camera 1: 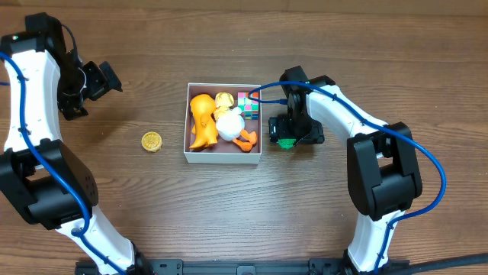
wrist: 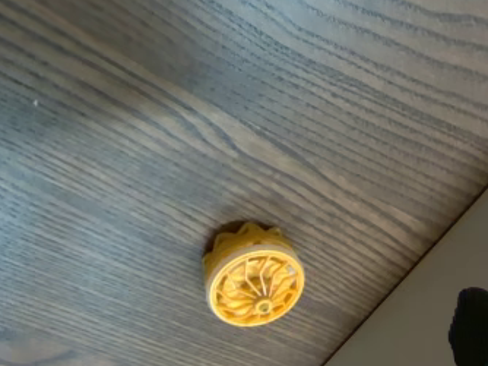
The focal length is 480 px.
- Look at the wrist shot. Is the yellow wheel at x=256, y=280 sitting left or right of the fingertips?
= right
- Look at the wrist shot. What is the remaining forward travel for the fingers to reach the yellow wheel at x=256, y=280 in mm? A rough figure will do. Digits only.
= 111
